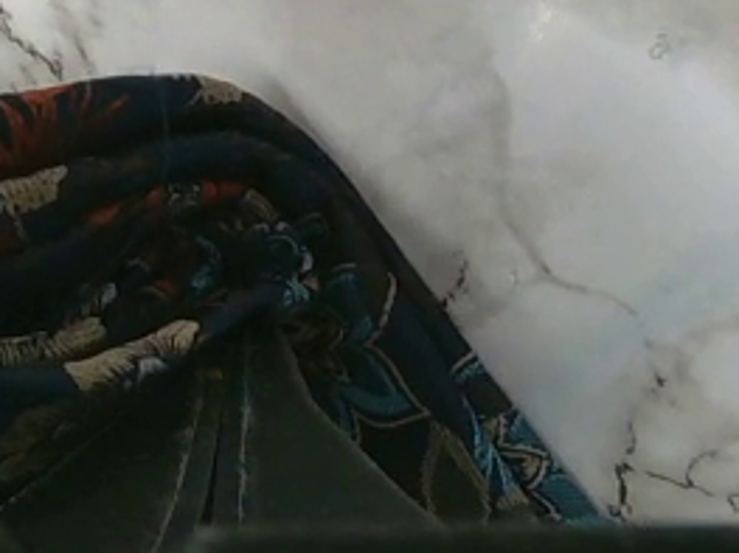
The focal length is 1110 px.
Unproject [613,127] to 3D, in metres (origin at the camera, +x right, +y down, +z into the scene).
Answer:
(0.027, -0.017, 0.126)

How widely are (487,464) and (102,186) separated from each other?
6.4cm

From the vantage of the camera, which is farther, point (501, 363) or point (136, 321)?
point (501, 363)

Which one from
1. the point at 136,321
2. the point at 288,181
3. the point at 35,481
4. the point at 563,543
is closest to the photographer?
the point at 563,543

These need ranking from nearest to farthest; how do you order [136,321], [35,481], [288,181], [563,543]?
1. [563,543]
2. [35,481]
3. [136,321]
4. [288,181]

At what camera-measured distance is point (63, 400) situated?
0.092 m

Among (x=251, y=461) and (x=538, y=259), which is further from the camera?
(x=538, y=259)

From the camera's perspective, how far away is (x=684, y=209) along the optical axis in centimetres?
12.6

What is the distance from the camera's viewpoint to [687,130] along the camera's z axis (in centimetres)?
12.3

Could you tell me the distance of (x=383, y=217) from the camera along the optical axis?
0.142 m

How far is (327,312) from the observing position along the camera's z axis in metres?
0.141

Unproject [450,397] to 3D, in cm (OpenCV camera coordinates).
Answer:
(1.0, 1.5, 14.6)

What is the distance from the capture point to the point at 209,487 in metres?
0.088

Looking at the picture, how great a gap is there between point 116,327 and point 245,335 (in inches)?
0.93

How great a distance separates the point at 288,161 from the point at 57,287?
0.037 metres

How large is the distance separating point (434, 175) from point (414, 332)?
21mm

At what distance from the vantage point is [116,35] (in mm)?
147

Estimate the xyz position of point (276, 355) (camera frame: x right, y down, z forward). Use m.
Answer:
(-0.011, 0.009, 0.124)

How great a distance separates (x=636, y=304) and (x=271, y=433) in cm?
5.3

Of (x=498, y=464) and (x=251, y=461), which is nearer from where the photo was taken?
(x=251, y=461)

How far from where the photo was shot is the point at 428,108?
0.133m

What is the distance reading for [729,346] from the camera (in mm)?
131

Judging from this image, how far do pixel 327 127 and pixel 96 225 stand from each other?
3.7 centimetres
